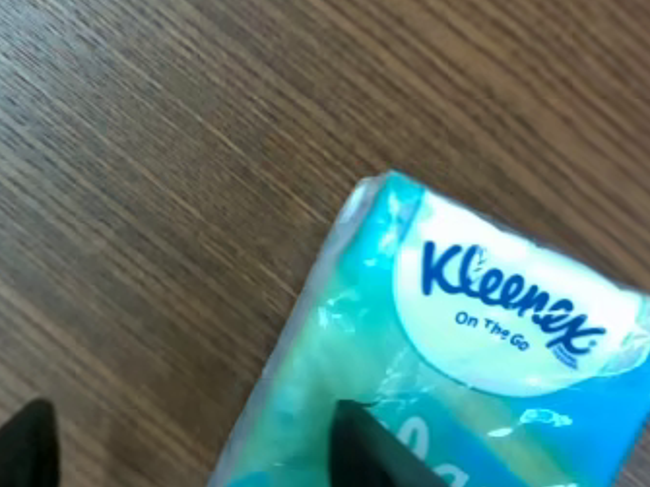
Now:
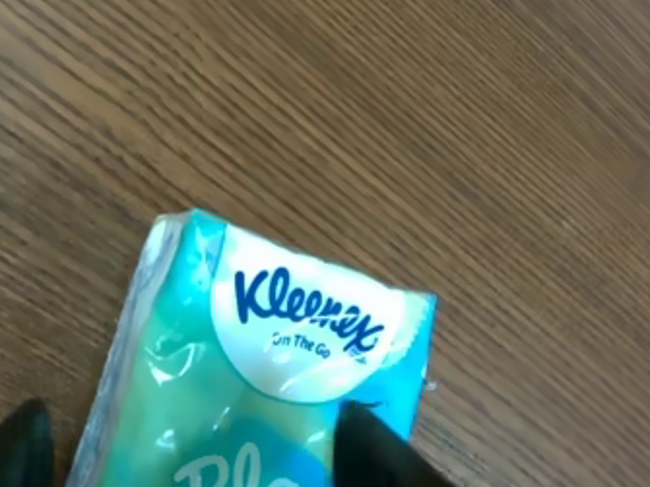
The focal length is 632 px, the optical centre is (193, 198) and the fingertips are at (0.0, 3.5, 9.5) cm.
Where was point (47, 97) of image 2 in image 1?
[433, 55]
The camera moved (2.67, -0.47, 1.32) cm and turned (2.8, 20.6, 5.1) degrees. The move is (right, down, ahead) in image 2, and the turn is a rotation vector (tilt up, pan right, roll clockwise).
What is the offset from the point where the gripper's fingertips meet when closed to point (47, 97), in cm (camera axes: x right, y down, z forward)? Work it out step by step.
Same point in image 1: (433, 55)
Lens distortion: small
With the camera's turn undone = (433, 55) rotated by (-2.8, -20.6, -5.1) degrees = (183, 86)
Disparity in x = 183 - 47 = 136 px
Pixels from centre = 183 - 193 = -10 px
Depth = (focal length * move right - pixels from centre * move ahead) / disparity = (632 * 2.67 - (-10) * 1.32) / 136 = (1687.44 - (-13.2)) / 136 = 1700.64 / 136 = 12.5 cm
Right of the camera = (x - centre x) * depth / focal length = (47 - 193) * 12.5 / 632 = -2.9 cm
Down from the camera = (y - centre y) * depth / focal length = (97 - 198) * 12.5 / 632 = -2.0 cm
From the fingertips = (right, down, depth) - fingertips = (-2.9, -2.0, 12.5) - (0.0, 3.5, 9.5) = (-2.9, -5.5, 3.0) cm
Between the fingers? no
